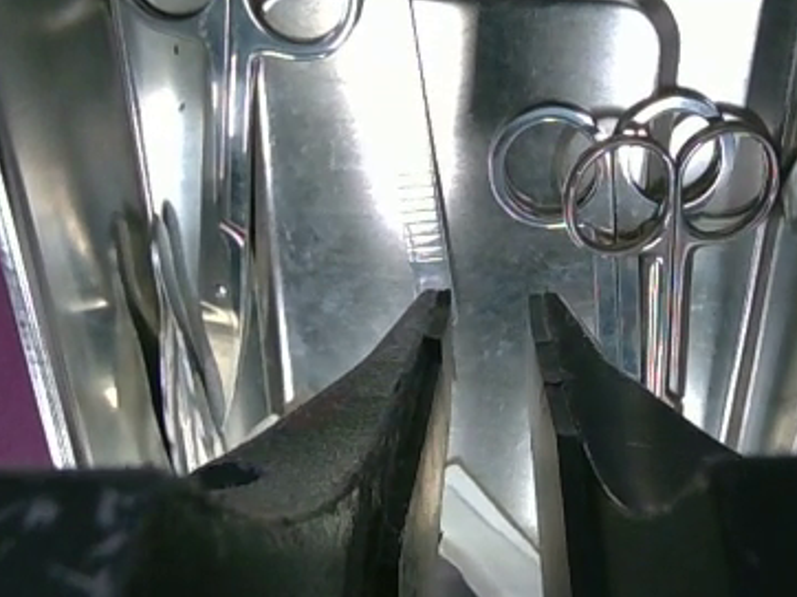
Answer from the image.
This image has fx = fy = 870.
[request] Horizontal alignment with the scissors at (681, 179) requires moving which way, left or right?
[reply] right
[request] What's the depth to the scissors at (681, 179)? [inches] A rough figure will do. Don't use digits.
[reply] eight inches
